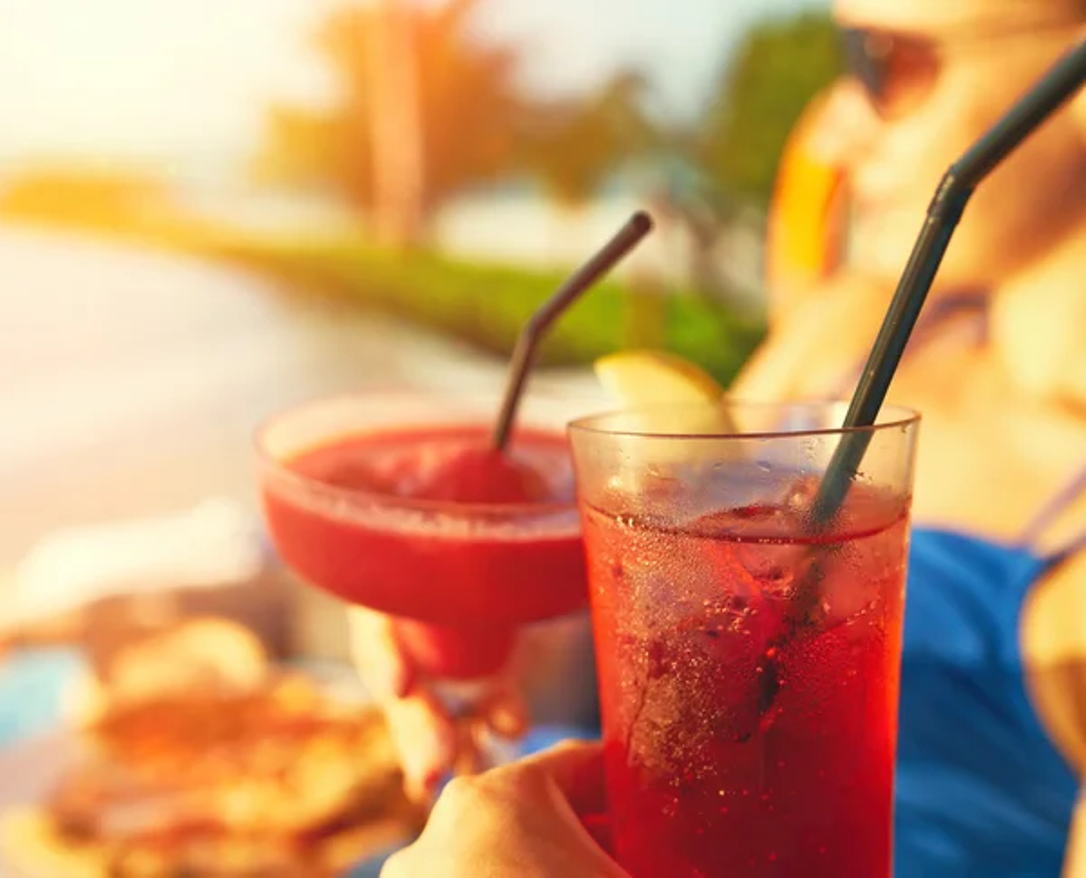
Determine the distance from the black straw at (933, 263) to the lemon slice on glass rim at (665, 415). It comes to 94 mm.
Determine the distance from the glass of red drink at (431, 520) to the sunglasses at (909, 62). It comes to 330 mm.
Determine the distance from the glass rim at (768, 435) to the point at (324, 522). It comes to 181 mm.
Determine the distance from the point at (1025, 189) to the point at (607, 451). It comes to 335 mm.
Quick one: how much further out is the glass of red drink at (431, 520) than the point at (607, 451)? Something like 91 mm.
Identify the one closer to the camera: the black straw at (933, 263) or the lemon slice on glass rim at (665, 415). The black straw, it seems.
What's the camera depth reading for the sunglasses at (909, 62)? That's 693 mm.
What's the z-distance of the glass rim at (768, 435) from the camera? Somewhere near 384 mm.
